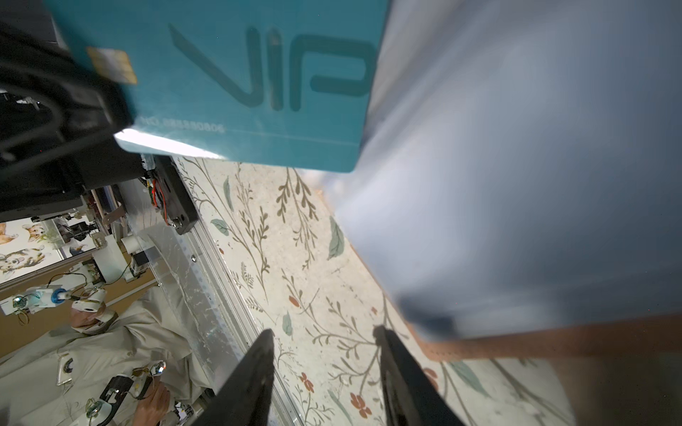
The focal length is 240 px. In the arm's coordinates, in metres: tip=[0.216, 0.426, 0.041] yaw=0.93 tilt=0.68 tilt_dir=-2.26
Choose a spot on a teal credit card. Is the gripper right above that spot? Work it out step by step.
Teal credit card: at (245, 78)
Where the gripper would land: (373, 296)
Error right in the picture: about -0.027 m
Error up in the picture: about 0.088 m
Picture right, in the arm's axes = (cos(yaw), sin(yaw)) = (cos(0.93), sin(0.93)) = (0.598, 0.802)
Picture up, in the arm's axes = (-sin(yaw), cos(yaw)) = (-0.802, 0.598)
Move = error right * picture right + error up * picture up = -0.027 * (0.598, 0.802) + 0.088 * (-0.802, 0.598) = (-0.087, 0.031) m
Target = tip + move = (0.216, 0.426) + (-0.087, 0.031) = (0.129, 0.457) m
Distance to move = sqrt((-0.087)^2 + 0.031^2) = 0.092 m
Lined up (within 0.02 m)? 0.092 >= 0.02, so no
